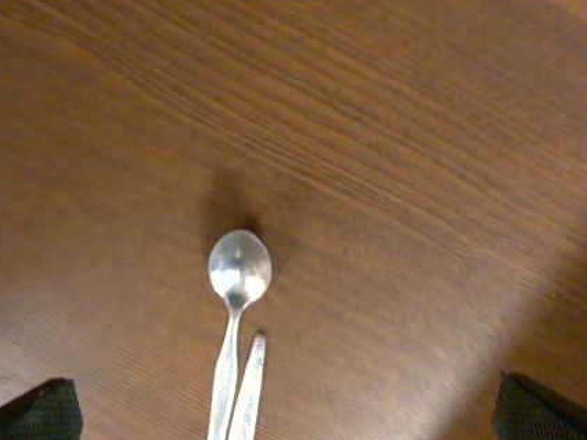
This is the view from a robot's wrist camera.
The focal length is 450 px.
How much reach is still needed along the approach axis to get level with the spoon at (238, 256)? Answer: 10.1 centimetres
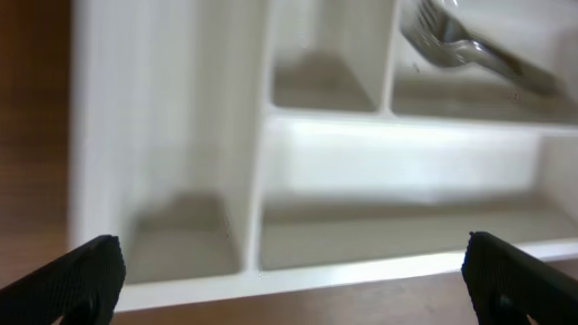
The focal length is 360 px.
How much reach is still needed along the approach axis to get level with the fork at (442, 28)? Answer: 22.2 centimetres
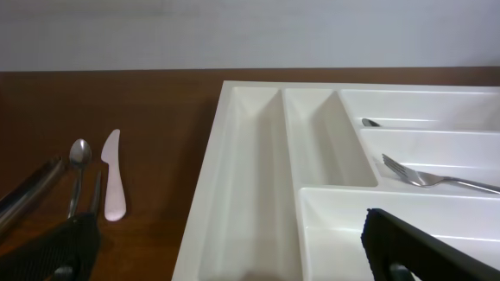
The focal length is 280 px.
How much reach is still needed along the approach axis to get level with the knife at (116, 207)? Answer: 16.1 centimetres
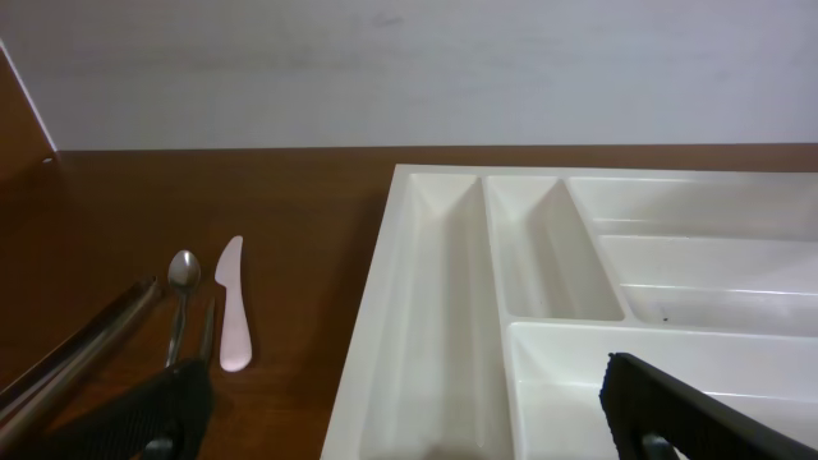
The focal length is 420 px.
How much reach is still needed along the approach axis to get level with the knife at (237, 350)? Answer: 16.1 centimetres
